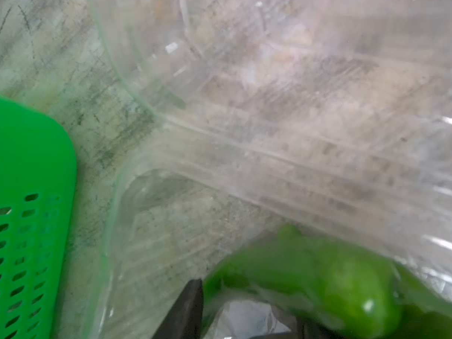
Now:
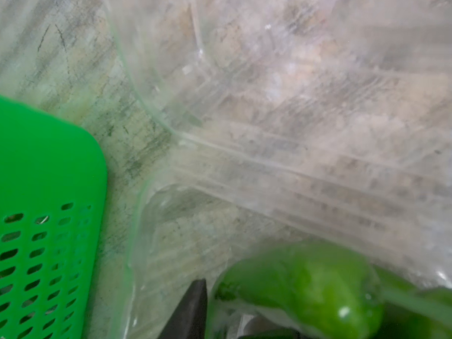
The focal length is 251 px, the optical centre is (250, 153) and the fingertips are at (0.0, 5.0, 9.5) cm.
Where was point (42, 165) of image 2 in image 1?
[2, 153]
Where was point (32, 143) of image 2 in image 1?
out of view
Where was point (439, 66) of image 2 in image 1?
[408, 57]
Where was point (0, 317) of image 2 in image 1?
out of view
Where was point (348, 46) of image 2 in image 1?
[321, 36]
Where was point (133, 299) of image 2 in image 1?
[110, 289]
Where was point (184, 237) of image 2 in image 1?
[158, 227]
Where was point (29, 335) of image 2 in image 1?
out of view
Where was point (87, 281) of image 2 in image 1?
[56, 276]
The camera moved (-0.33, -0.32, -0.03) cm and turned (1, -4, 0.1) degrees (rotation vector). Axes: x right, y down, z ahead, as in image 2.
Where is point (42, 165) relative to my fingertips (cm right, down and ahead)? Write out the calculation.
Same point in image 1: (2, 153)
Lens distortion: small
Corrected for the turn = (2, 153) rotated by (-1, 4, -0.1) degrees = (34, 158)
Parallax in x = 34 - 42 = -8 px, too small to triangulate
Depth by eye: about 11.8 cm
Right of the camera = (x - centre x) * depth / focal length = (42 - 250) * 11.8 / 251 = -9.8 cm
Down from the camera = (y - centre y) * depth / focal length = (165 - 153) * 11.8 / 251 = 0.6 cm
Offset = (right, down, depth) - fingertips = (-9.8, 0.6, 11.8) - (0.0, 5.0, 9.5) = (-9.8, -4.4, 2.3) cm
Is that point where the fingertips would close? no
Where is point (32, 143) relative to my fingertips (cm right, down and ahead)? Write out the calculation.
Same point in image 1: out of view, so can't triangulate
Depth by eye: about 11.5 cm
Right of the camera = (x - centre x) * depth / focal length = (32 - 250) * 11.5 / 251 = -10.0 cm
Down from the camera = (y - centre y) * depth / focal length = (143 - 153) * 11.5 / 251 = -0.5 cm
Offset = (right, down, depth) - fingertips = (-10.0, -0.5, 11.5) - (0.0, 5.0, 9.5) = (-10.0, -5.5, 2.0) cm
Is that point where the fingertips would close? no
